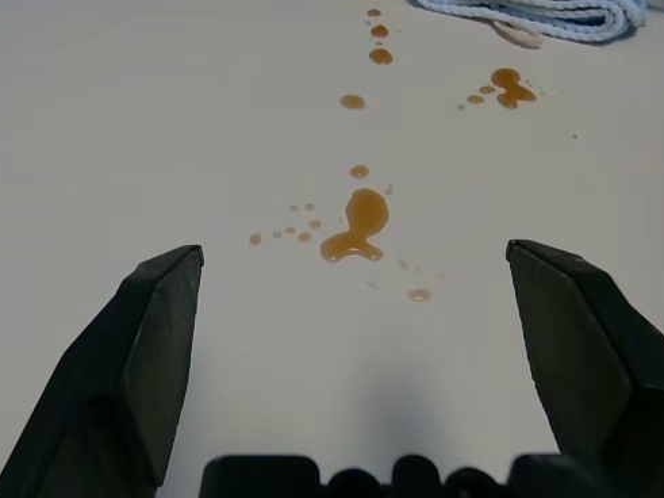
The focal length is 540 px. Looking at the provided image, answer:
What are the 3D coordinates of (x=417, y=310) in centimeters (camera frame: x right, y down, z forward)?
(3.3, 2.4, 20.8)

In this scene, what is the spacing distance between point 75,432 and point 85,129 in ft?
0.751

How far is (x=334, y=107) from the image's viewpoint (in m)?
0.297

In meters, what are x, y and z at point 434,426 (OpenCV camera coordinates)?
(0.034, 0.058, 0.177)

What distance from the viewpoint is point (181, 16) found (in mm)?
352

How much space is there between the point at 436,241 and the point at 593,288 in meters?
0.142

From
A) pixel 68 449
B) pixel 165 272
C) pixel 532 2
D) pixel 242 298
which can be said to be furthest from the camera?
pixel 532 2

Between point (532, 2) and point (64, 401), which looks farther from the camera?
point (532, 2)

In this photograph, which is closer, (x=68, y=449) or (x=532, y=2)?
(x=68, y=449)

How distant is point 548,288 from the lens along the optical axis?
0.340 ft

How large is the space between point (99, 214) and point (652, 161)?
0.278 m

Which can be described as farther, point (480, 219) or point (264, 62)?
point (264, 62)

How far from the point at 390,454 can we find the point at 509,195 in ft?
0.470

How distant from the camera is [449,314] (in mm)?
209

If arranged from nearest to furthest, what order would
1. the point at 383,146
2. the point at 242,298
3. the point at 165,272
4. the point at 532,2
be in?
the point at 165,272
the point at 242,298
the point at 383,146
the point at 532,2

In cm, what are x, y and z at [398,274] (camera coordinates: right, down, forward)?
(2.7, 1.0, 22.0)

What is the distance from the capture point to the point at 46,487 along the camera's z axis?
0.064m

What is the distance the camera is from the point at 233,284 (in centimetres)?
20.8

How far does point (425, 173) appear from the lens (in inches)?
10.41

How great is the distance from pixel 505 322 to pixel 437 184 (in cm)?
8.0

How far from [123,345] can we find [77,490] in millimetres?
21

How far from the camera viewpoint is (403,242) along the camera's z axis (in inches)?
9.13

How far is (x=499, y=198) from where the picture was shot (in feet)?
0.844
